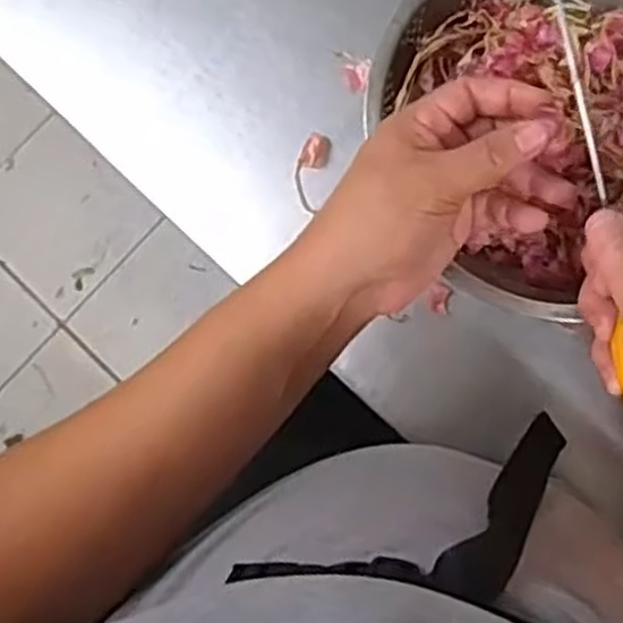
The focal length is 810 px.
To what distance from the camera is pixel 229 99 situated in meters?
0.610

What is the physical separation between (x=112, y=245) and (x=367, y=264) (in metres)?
1.291

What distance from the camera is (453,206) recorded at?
381 mm

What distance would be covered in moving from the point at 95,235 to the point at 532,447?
128.8cm

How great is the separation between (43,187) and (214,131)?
3.671ft

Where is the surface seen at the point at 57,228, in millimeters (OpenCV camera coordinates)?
(-454, -166, 1637)

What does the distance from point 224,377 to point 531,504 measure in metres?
0.155

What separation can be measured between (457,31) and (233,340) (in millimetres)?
247

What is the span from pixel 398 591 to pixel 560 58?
1.088 feet

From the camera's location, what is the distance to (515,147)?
1.212ft

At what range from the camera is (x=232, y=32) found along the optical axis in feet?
2.018

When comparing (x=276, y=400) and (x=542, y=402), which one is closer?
(x=276, y=400)

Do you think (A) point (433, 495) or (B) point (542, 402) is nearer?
(A) point (433, 495)

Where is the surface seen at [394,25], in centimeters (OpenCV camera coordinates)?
(5.1, -17.9, 49.1)

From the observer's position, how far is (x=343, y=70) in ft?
1.915

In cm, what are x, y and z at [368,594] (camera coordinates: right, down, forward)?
(2.3, 9.6, 30.3)

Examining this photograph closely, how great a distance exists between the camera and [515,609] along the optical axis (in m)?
0.321

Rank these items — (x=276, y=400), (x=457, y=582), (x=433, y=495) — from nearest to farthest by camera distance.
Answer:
(x=457, y=582)
(x=433, y=495)
(x=276, y=400)

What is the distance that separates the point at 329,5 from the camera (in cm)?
59.1

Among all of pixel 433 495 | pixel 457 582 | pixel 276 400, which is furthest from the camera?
pixel 276 400

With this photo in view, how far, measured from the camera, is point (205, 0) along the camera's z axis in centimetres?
62.1

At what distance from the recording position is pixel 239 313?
39.7 cm

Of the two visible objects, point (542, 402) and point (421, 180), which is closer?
point (421, 180)
